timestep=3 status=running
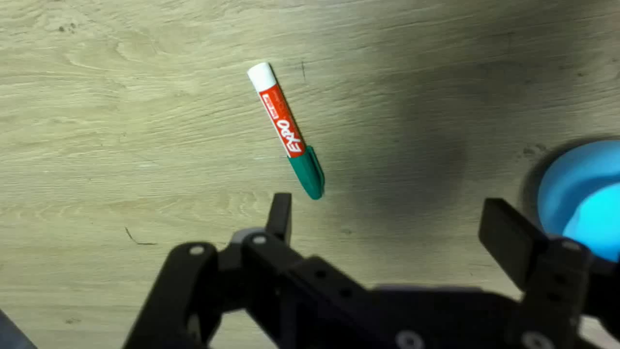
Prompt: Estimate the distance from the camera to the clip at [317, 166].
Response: 33.1 cm

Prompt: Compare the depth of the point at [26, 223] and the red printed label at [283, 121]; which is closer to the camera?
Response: the red printed label at [283, 121]

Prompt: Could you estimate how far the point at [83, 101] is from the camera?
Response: 32.6 cm

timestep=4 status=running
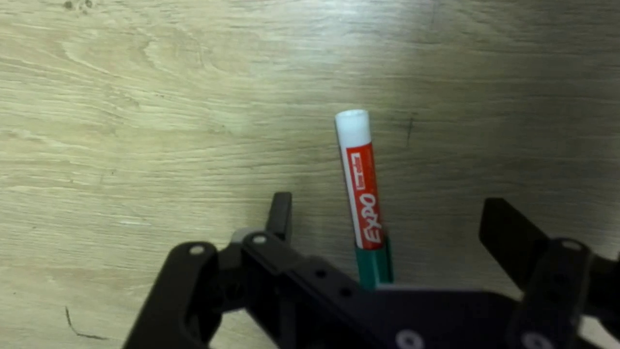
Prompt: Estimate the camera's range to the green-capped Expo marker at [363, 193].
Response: 21.1 cm

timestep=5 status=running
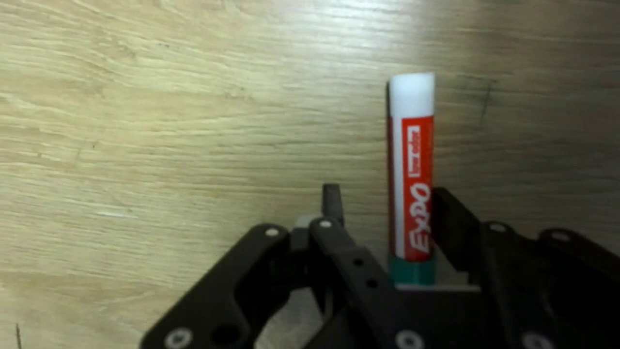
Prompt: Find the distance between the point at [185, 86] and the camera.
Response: 17.0 cm

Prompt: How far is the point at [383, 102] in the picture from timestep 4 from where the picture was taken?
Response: 20.1 cm

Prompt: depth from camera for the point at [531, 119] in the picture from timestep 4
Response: 19.7 cm

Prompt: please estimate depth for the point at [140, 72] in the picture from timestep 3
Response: 30.4 cm

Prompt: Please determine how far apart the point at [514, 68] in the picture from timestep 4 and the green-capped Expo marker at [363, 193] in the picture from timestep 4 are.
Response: 10.5 cm

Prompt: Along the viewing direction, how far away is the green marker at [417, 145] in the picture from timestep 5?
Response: 15.6 cm

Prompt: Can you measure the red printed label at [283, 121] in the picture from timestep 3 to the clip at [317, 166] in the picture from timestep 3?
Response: 5.5 cm

